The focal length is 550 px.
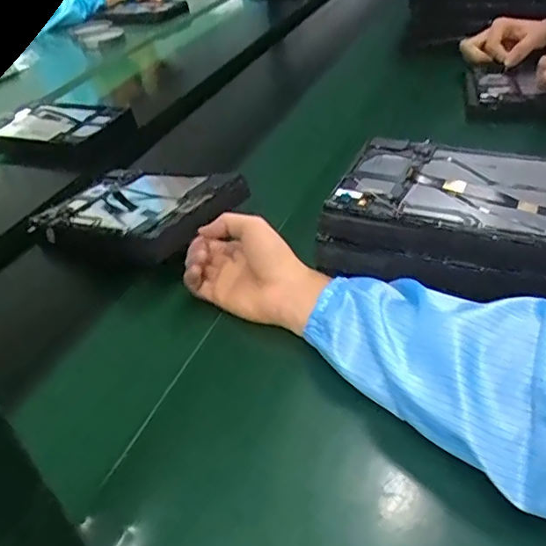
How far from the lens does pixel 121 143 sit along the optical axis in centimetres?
92.9

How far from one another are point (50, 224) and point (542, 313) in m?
0.530

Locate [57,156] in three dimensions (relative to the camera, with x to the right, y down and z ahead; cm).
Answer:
(-35.2, -19.1, 89.4)

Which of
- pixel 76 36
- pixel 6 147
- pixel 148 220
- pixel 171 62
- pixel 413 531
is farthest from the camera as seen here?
pixel 171 62

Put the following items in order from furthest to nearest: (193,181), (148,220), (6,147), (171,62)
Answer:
(171,62) → (6,147) → (193,181) → (148,220)

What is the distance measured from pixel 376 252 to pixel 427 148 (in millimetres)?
140

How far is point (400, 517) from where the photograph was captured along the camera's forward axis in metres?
0.359

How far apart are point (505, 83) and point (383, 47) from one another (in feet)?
1.254

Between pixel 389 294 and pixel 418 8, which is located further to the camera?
pixel 418 8

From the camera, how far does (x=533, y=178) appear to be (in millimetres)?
498

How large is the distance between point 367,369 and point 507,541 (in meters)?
0.143

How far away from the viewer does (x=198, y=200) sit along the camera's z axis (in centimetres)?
59.1

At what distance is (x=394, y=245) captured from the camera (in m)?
0.469

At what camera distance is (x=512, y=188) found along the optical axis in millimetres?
487

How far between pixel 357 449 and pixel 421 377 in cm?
7.4

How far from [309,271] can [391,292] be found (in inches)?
3.04

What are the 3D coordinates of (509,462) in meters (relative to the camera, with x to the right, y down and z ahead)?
(0.148, 0.119, 0.346)

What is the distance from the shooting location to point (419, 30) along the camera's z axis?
1.082m

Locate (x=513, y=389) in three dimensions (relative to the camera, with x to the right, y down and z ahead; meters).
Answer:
(0.156, 0.075, 0.359)

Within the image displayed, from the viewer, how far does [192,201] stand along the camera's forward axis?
591mm

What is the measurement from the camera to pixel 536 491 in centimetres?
33.4

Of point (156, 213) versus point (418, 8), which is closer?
point (156, 213)

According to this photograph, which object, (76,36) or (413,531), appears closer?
(413,531)
